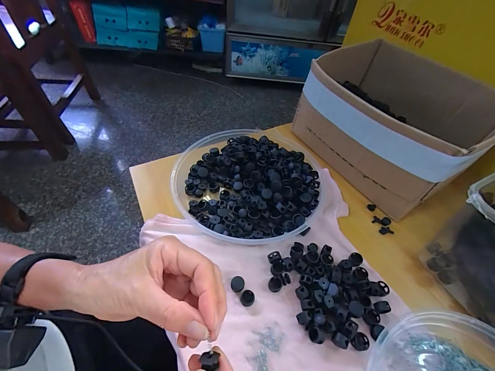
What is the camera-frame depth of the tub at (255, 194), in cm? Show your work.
Edge pixels: (170, 186), (322, 187)
Real span parallel to the image plane: about 24.5 cm
Span in pixels = sqrt((322 - 170)^2 + (187 - 186)^2) = 152 px
Focal length: about 240 px
Distance from the camera = focal length * real span / span in pixels = 240 * 24.5 / 152 = 38.7 cm
